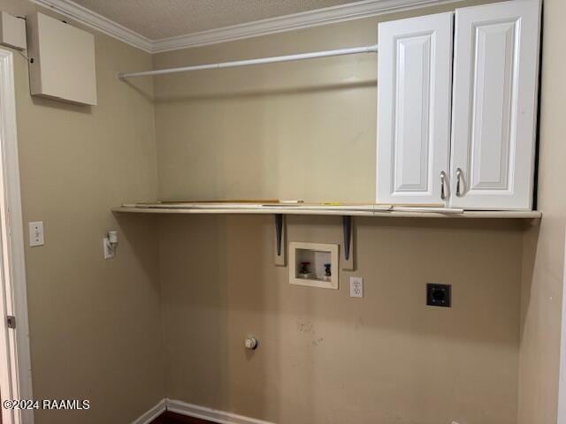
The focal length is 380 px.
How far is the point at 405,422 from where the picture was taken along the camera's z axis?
1.94 metres

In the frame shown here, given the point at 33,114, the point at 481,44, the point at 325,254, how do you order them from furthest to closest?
the point at 325,254
the point at 33,114
the point at 481,44

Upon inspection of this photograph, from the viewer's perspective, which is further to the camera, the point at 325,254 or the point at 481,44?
the point at 325,254

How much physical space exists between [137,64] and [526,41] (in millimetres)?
1991

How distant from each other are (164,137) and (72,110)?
1.94ft

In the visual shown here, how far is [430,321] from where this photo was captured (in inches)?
73.2

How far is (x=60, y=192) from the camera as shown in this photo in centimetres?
183

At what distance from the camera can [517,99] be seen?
1371 mm

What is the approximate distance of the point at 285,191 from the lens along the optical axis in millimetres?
2111

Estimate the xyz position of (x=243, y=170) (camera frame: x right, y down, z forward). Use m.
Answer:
(-0.23, -0.24, 2.20)

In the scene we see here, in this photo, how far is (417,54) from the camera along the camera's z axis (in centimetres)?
149

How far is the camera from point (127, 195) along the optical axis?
88.2 inches

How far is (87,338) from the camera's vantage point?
6.53 feet

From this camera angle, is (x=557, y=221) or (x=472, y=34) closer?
(x=557, y=221)

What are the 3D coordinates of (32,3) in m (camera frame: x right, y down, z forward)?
(-1.10, -0.92, 1.66)

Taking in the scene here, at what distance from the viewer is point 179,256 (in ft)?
7.93

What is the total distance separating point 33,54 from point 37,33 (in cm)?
9

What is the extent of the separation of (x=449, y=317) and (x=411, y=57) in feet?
3.95

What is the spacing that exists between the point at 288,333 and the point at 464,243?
3.48 ft

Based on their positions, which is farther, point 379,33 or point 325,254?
point 325,254

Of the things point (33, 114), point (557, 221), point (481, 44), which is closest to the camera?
point (557, 221)

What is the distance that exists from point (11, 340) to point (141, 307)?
0.77m

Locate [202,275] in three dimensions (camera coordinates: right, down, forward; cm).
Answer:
(-50, 39, 236)
